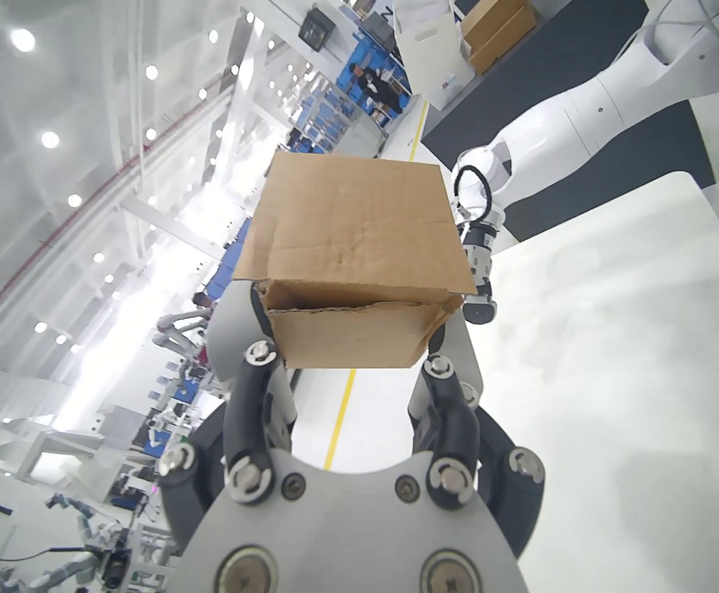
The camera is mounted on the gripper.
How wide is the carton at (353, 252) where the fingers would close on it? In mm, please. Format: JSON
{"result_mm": 84}
